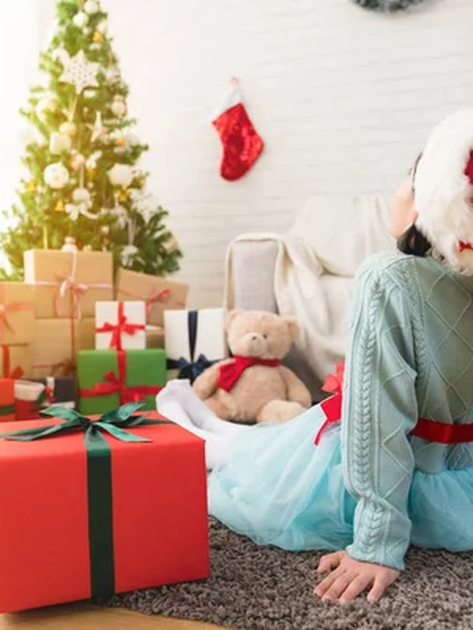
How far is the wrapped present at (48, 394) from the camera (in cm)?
213.5
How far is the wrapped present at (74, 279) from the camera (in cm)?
251.6
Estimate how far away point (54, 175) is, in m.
2.811
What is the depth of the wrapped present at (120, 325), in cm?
239.1
